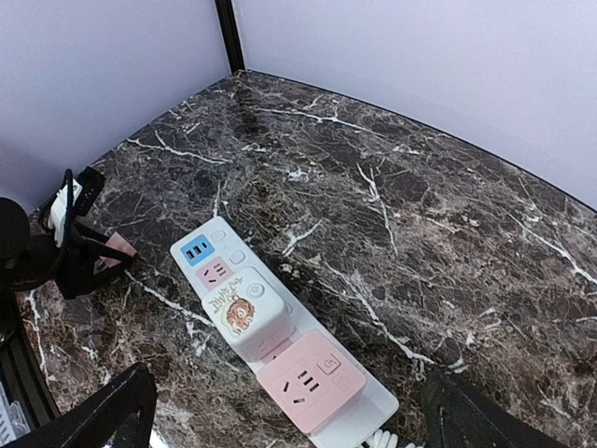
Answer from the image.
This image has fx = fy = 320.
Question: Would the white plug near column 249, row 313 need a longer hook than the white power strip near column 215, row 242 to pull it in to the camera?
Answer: no

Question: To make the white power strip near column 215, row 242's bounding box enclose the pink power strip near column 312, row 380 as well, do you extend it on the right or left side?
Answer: right

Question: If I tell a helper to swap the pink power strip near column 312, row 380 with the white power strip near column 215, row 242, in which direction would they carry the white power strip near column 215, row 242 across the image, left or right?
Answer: right

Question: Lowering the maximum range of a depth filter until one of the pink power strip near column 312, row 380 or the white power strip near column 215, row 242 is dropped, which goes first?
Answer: the white power strip

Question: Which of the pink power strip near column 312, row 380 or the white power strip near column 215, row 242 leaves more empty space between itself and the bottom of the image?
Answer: the white power strip

